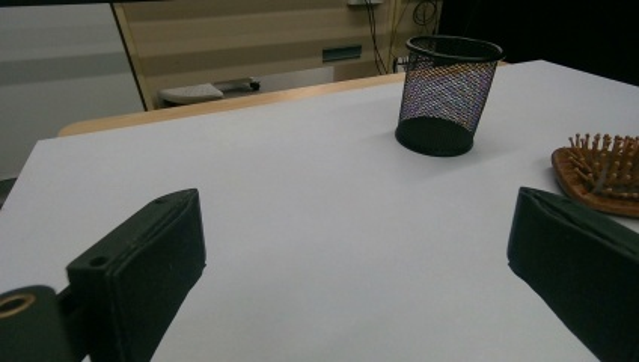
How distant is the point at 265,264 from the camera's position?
217mm

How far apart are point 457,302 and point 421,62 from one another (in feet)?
0.676

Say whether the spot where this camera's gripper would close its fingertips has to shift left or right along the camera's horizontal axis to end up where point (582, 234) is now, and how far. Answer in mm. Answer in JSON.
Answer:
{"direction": "right", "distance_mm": 47}

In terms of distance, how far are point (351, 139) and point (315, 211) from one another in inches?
5.08

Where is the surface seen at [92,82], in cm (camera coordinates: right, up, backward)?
(-83.8, 36.4, -119.4)

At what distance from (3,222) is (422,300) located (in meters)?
0.310

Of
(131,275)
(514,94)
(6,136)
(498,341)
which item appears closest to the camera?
(131,275)

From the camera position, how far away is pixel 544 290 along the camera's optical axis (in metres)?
0.081

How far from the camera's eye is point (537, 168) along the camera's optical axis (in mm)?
315

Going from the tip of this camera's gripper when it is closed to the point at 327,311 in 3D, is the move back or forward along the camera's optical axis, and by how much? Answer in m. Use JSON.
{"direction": "forward", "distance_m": 0.075}

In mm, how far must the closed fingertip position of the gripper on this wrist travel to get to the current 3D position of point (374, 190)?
175

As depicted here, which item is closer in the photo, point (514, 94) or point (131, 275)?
point (131, 275)

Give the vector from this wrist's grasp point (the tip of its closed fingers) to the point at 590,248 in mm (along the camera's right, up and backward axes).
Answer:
(48, -7, 45)

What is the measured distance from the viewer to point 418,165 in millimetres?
318

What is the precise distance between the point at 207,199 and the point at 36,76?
1278 millimetres

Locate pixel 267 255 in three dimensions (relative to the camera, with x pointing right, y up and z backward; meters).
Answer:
(-0.036, -0.051, -0.224)

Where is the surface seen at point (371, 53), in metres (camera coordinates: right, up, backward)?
(0.257, 0.642, -1.641)

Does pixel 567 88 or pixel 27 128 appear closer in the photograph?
pixel 567 88

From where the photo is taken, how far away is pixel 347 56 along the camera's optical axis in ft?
5.258

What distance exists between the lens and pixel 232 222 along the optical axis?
0.251m

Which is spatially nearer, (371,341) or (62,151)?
(371,341)

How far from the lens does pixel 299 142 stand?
355 millimetres

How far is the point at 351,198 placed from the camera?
0.276 m

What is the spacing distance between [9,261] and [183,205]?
22.5 cm

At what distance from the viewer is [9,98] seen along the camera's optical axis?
1.121m

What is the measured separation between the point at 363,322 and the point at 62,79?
1.423m

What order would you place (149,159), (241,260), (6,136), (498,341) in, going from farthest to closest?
1. (6,136)
2. (149,159)
3. (241,260)
4. (498,341)
